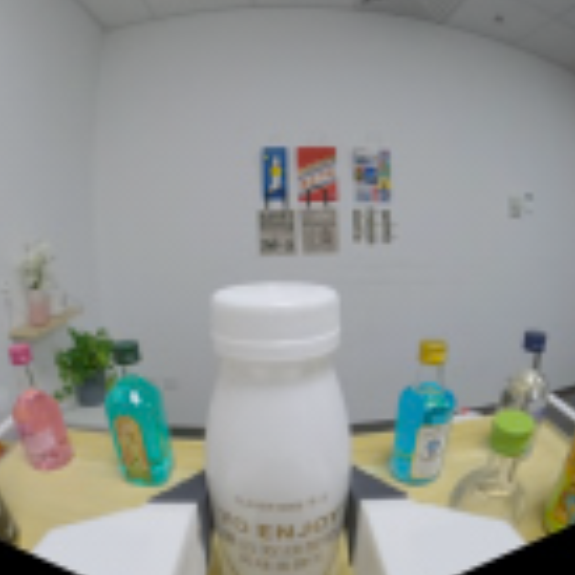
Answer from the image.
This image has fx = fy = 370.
Report the depth value at the teal bottle at column 136, row 413.
Looks like 0.20 m.
Depth to the blue bottle at column 421, row 417, please.
0.21 m.
Which lies at the greater depth: the white bottle at column 274, row 451 or the pink bottle at column 35, row 409?
That would be the pink bottle.
Could you figure out which of point column 442, row 157 and point column 312, row 459 is farther away?
That would be point column 442, row 157.
What depth does the camera see point column 358, row 249 at?
Depth: 1.92 m.
Tell me the distance from the camera to point column 392, row 241.
1.92 m, roughly.
depth from camera for point column 207, row 396
Close to 2.03 m.
